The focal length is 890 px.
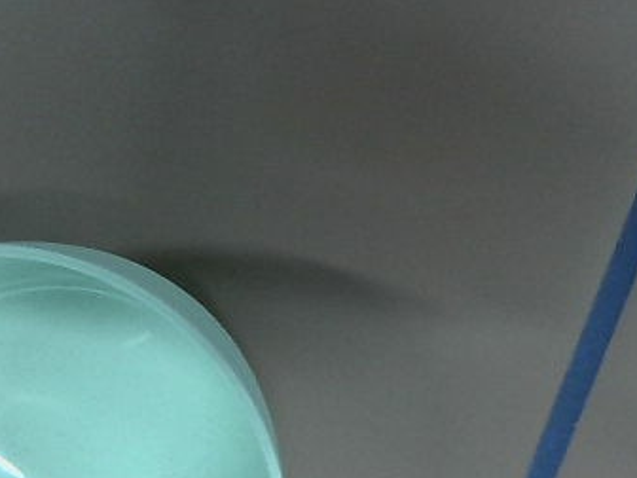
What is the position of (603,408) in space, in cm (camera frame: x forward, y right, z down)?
(29.0, 9.4, 5.6)

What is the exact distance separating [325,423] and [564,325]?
0.284 feet

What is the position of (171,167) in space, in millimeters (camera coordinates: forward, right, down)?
(288, -47, -23)

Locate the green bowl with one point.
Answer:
(23, 469)

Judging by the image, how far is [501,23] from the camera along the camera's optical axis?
0.863 ft

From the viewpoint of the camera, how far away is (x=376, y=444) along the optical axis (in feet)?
0.990

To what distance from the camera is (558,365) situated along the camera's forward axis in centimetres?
28.8

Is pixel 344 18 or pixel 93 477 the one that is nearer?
pixel 344 18

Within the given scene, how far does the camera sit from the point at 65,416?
0.991ft

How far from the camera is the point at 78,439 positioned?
11.96 inches

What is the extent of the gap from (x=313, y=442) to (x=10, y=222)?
12.7 cm

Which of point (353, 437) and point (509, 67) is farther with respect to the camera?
point (353, 437)

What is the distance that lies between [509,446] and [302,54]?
0.146 meters

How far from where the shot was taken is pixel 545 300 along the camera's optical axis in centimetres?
28.3

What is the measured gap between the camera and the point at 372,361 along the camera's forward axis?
11.62 inches

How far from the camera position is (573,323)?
28.4 cm

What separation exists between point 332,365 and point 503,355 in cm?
5.6
